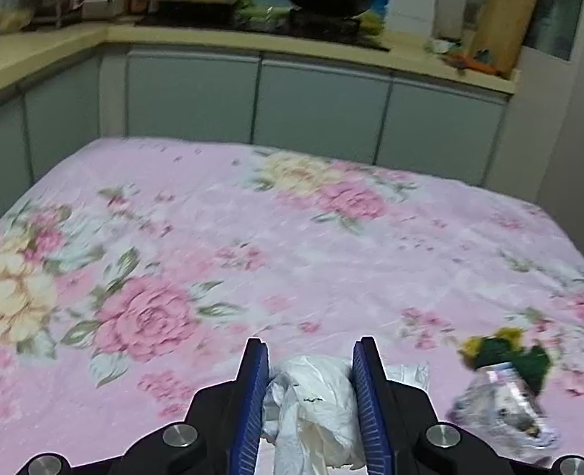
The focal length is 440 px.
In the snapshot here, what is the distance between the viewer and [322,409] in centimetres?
10.7

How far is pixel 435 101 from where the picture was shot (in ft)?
3.885

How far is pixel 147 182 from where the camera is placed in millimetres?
457

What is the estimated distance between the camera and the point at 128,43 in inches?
41.45

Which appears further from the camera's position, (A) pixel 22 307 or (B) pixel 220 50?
(B) pixel 220 50

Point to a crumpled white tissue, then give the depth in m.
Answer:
(310, 422), 0.105 m

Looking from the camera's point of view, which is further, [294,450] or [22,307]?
[22,307]

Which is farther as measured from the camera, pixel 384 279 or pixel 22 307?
pixel 384 279

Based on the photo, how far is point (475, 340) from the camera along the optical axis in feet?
1.035

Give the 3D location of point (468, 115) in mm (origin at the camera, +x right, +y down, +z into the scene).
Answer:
(522, -365, 1208)

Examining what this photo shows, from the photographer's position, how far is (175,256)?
363 millimetres

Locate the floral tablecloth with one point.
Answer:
(177, 228)

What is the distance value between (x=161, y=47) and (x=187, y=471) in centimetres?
119.2

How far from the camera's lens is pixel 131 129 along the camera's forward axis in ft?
3.851

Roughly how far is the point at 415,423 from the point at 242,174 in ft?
1.444

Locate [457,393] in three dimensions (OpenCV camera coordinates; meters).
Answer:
(0.114, 0.107, 0.277)

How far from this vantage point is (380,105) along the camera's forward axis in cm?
118.5

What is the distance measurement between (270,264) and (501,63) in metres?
1.166

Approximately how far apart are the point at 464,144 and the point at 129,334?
121.4cm
